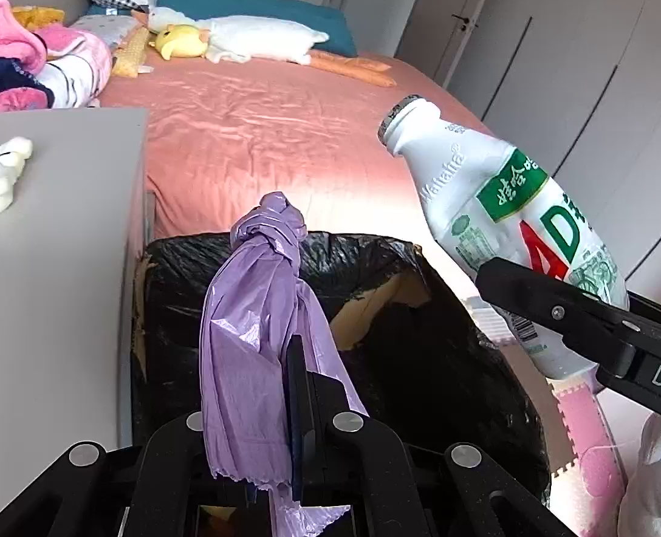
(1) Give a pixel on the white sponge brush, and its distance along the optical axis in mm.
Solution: Not visible.
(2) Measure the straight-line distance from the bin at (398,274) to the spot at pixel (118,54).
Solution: 1154 mm.
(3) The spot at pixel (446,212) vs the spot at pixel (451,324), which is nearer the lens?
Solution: The spot at pixel (446,212).
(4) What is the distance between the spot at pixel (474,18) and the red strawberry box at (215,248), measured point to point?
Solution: No red strawberry box in view.
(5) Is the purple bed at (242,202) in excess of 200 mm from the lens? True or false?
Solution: Not in the image.
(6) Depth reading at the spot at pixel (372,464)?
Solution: 68 mm.
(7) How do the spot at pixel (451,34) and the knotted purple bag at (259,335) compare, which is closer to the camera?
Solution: The knotted purple bag at (259,335).
